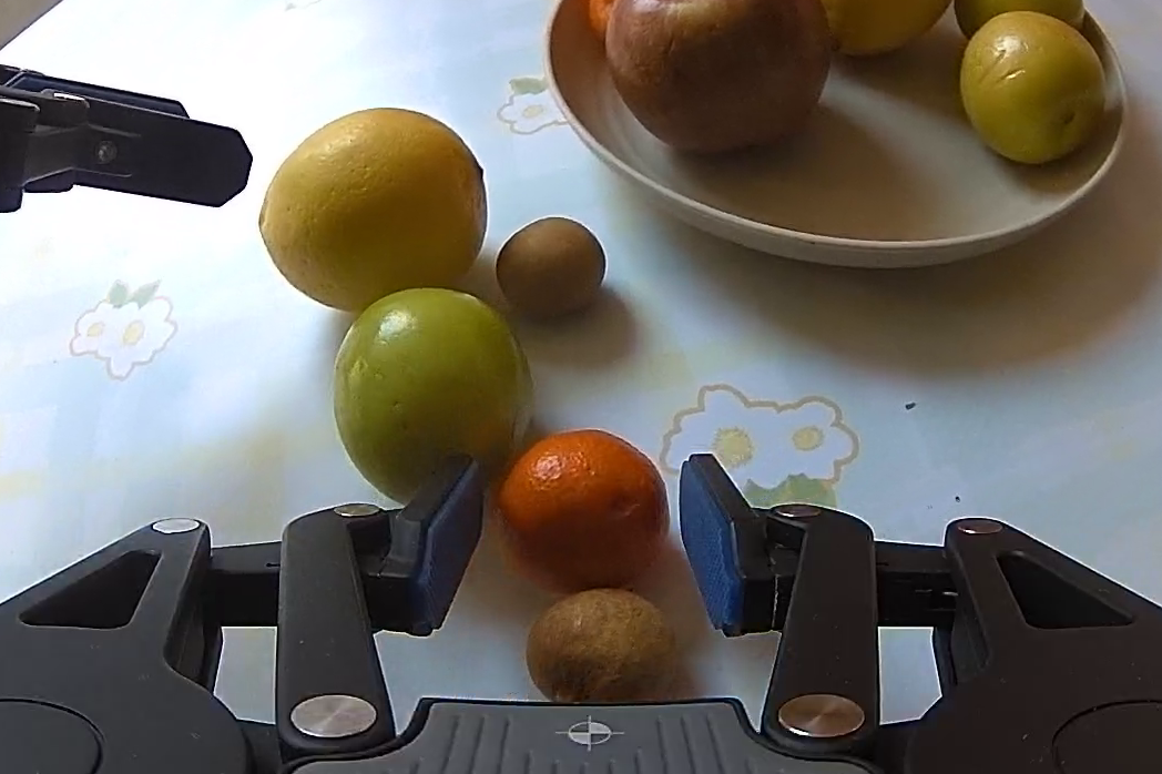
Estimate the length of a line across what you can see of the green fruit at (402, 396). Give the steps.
Real size ≈ 4.4 cm
Endpoints: (336, 425), (519, 346)
Size in pixels = √((519 − 336)² + (425 − 346)²) = 199 px
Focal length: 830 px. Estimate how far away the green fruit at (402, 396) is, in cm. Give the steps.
Distance from the camera = focal length × real size ÷ size in pixels = 830 × 4.4 ÷ 199 = 18.4 cm
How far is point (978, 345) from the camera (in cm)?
20.5
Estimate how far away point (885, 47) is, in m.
0.261
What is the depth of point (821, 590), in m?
0.078
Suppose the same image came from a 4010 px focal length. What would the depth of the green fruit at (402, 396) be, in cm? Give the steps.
Distance from the camera = focal length × real size ÷ size in pixels = 4010 × 4.4 ÷ 199 = 88.7 cm
